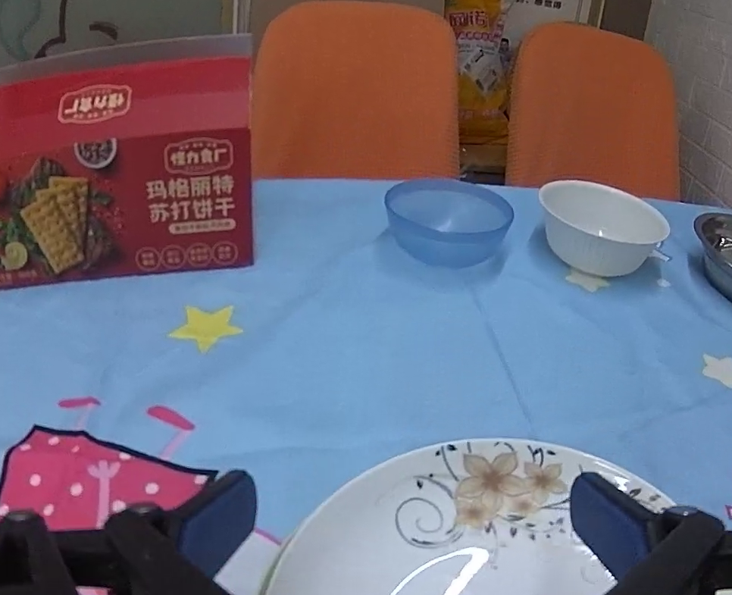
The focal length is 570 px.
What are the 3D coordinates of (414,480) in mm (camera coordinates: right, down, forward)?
(20, 77, 229)

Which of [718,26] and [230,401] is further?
[718,26]

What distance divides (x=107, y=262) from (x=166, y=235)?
0.053 meters

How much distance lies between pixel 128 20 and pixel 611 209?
135.2 centimetres

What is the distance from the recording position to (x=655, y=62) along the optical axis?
964 mm

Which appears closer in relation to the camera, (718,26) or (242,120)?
(242,120)

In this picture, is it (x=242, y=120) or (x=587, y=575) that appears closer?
(x=587, y=575)

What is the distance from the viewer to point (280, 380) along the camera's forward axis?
324mm

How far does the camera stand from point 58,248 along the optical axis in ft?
1.262

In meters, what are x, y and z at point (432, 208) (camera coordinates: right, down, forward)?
(0.057, -0.077, 0.485)

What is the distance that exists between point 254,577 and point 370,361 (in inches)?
6.18

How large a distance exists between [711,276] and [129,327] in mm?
473

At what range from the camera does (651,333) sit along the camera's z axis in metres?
0.380

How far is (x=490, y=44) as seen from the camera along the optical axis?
1257 mm

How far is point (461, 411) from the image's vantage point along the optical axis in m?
0.311

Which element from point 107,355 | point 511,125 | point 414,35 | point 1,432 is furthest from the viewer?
point 511,125

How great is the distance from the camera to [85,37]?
4.224 feet

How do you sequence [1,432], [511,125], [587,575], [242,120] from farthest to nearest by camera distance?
[511,125]
[242,120]
[1,432]
[587,575]

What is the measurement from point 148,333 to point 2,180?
0.546ft

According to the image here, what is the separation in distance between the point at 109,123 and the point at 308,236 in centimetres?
19.1

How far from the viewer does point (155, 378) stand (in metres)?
0.320

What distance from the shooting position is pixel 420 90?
0.912 metres

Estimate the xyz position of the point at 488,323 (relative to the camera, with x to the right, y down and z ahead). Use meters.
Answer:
(0.083, 0.017, 0.380)
